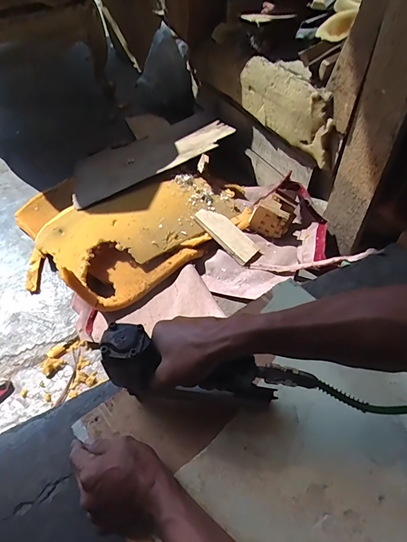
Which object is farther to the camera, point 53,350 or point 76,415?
point 53,350

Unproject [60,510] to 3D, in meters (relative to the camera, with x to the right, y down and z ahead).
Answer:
(-0.184, 0.309, 0.438)

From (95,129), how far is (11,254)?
0.583 m

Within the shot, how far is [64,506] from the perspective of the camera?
1.446ft

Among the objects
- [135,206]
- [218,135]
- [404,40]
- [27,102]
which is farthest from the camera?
[27,102]

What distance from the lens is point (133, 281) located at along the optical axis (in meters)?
0.775

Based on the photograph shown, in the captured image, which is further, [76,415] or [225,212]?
[225,212]

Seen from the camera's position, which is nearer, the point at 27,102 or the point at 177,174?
the point at 177,174

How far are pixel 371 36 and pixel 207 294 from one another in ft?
1.757

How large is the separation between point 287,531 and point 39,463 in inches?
13.14

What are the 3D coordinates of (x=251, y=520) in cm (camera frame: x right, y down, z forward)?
(5.3, 27.6, 37.5)

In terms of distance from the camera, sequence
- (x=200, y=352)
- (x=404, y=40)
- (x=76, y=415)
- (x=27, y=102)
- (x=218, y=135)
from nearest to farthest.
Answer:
(x=200, y=352), (x=76, y=415), (x=404, y=40), (x=218, y=135), (x=27, y=102)

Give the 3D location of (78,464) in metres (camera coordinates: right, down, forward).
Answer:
(-0.139, 0.216, 0.379)

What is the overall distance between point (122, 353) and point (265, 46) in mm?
776

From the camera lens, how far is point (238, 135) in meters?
0.979

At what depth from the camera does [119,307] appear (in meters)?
0.746

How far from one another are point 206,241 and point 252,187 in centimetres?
26.4

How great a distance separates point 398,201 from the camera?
2.414 ft

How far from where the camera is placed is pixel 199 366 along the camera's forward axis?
347 millimetres

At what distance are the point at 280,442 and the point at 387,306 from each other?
22.2cm

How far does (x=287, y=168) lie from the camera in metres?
0.884

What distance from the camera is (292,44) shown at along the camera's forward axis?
707 mm

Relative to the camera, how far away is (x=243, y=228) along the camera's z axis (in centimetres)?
88.2
